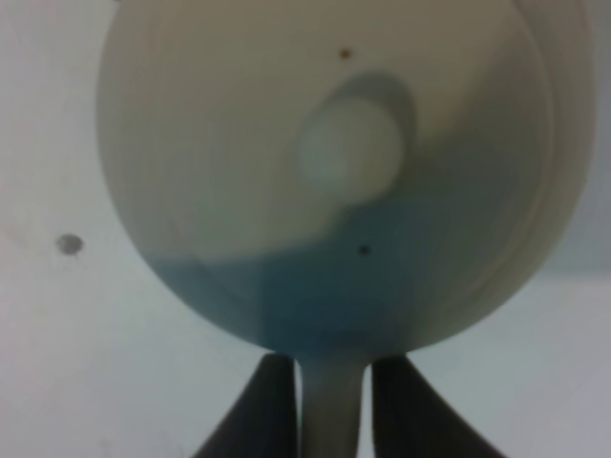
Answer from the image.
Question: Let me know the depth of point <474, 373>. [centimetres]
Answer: Close to 17.2 centimetres.

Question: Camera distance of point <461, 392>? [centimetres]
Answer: It's about 17.4 centimetres away.

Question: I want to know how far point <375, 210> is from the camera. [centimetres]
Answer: It's about 15.4 centimetres away.

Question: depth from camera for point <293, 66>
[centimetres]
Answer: It's 14.1 centimetres away.

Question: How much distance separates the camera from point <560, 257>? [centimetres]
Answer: Close to 16.0 centimetres.

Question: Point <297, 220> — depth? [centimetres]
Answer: 15.5 centimetres from the camera.

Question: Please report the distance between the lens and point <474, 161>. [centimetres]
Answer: Looks like 15.0 centimetres.

